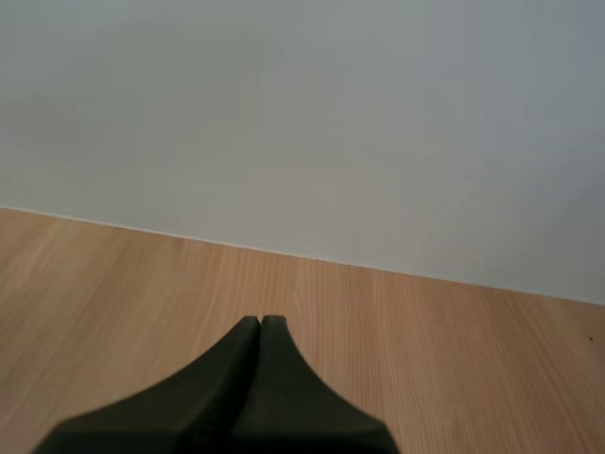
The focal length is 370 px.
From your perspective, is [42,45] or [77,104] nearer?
[42,45]

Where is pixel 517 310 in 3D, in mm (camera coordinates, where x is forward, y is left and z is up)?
(403, -236, -89)

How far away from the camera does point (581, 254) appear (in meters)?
0.386

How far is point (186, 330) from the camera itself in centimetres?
31.8

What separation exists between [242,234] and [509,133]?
0.267m

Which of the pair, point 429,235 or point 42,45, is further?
point 429,235

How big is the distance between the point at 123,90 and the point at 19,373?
0.231 meters

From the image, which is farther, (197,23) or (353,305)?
(353,305)

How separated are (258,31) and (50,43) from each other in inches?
6.35

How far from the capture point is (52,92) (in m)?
0.302

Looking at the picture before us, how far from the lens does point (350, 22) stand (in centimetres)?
25.6

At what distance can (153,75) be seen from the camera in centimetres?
28.8

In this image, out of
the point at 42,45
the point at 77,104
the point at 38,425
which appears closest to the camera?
the point at 38,425

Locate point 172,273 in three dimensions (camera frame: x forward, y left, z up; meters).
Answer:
(0.363, 0.131, -0.043)

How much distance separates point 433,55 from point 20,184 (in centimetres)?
40.6

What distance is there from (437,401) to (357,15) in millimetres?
308

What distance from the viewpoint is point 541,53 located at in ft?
0.860

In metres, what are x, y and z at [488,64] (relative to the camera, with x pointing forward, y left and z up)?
(0.269, -0.136, 0.123)

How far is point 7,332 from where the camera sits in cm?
29.0

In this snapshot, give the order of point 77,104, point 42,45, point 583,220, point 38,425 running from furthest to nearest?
1. point 583,220
2. point 77,104
3. point 42,45
4. point 38,425

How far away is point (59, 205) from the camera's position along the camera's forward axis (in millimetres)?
384

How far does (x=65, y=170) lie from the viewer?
0.354 meters

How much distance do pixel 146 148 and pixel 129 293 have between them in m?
0.135
